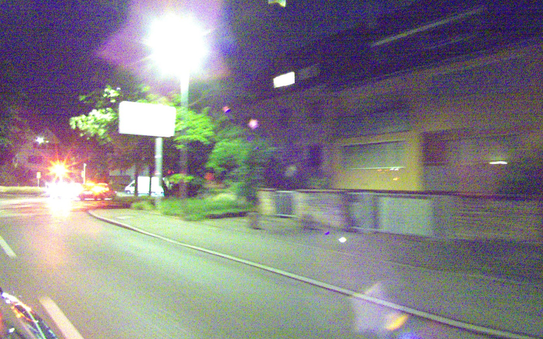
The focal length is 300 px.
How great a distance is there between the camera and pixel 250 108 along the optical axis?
2349cm

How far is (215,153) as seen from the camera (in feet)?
47.1

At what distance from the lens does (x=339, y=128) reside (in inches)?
654

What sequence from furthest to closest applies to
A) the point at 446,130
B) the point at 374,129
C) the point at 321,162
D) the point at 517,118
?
the point at 321,162 → the point at 374,129 → the point at 446,130 → the point at 517,118

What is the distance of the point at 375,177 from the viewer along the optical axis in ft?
49.6

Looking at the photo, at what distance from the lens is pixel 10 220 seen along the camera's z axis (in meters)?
10.7

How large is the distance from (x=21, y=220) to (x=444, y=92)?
17356 mm

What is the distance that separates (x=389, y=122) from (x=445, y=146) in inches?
107

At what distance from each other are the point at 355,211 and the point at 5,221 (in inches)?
465

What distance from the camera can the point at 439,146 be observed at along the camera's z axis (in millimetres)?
14080

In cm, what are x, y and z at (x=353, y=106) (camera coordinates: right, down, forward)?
(471, -348, 1732)

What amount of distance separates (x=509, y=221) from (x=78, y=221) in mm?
13067

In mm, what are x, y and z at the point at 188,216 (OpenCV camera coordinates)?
(-2922, 1620, 10678)

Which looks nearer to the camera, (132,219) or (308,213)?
(308,213)

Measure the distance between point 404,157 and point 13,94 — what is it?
30.8 meters

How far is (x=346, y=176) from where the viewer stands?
53.4 feet

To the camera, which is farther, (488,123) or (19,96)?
(19,96)

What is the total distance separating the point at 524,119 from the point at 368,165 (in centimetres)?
650

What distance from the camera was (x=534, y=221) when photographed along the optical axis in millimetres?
6609

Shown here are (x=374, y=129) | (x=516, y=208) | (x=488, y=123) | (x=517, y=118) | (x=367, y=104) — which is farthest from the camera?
(x=367, y=104)

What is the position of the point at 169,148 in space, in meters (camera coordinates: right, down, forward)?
(-5.46, -1.09, 16.29)

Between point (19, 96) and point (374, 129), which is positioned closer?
point (374, 129)

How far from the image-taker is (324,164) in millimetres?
18518
